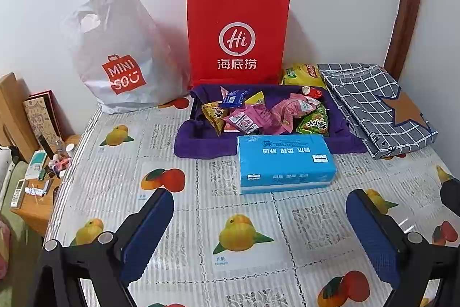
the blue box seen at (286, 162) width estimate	9.3 cm
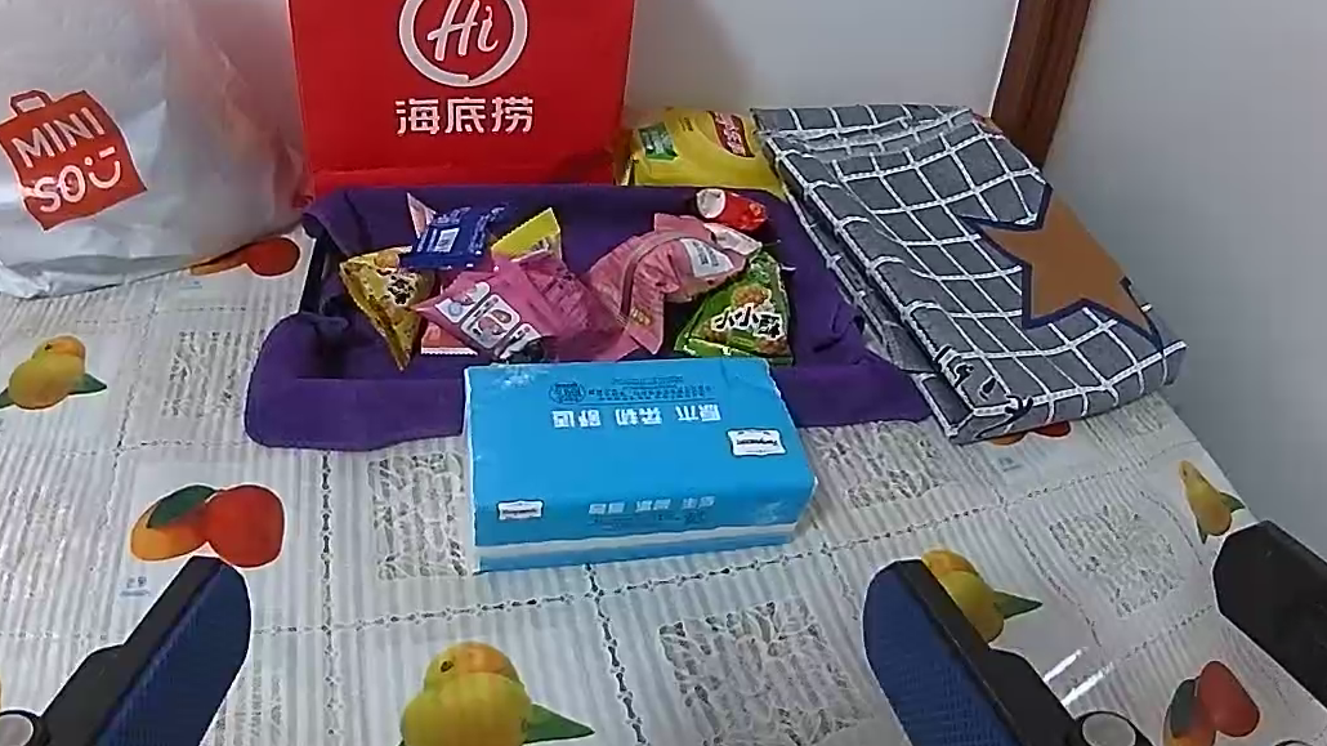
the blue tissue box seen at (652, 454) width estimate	9.2 cm
